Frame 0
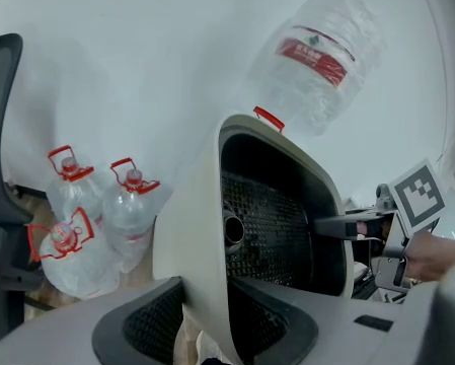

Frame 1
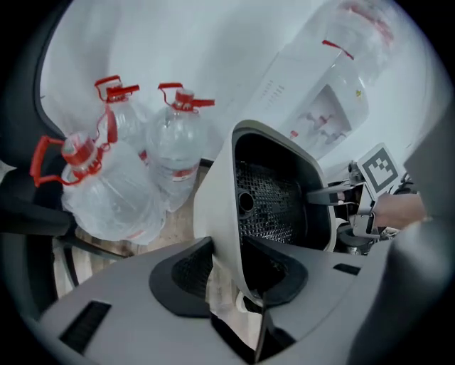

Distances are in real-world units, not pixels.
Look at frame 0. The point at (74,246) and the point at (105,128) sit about 45.6 centimetres from each other.
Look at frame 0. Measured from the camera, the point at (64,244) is 25.5 centimetres away.
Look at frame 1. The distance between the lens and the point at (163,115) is 29.6 centimetres.
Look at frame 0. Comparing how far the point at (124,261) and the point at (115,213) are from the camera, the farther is the point at (124,261).
